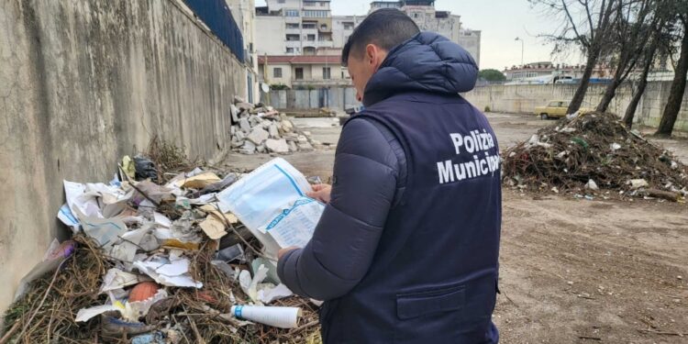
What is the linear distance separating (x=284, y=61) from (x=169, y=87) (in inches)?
1896

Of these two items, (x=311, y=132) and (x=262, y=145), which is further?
(x=311, y=132)

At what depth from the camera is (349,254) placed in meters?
1.08

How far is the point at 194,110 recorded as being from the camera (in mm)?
7285

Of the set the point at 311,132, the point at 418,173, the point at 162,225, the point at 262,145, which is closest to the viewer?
the point at 418,173

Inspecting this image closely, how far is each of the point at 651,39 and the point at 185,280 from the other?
58.5 feet

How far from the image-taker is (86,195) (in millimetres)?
2820

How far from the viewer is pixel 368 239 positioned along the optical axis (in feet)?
3.53

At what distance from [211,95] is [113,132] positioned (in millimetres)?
6054

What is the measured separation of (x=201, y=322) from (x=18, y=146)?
1.28 m

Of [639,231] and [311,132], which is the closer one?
[639,231]

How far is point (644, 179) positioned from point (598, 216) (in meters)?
2.09

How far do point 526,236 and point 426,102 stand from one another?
4656 mm

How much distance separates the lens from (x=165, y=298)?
243 cm

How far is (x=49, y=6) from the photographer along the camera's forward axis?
2.65 metres

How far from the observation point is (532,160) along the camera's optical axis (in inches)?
311

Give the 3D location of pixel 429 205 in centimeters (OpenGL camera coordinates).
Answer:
(22, -8, -112)

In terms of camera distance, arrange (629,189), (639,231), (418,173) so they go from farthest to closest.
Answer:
(629,189), (639,231), (418,173)

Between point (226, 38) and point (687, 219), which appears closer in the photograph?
point (687, 219)

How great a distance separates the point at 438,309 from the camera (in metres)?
1.18

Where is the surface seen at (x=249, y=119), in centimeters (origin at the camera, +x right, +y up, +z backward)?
(-285, 159, -1361)

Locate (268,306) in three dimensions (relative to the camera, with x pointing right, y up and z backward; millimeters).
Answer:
(-436, -777, -2584)

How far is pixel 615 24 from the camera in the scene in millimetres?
14812
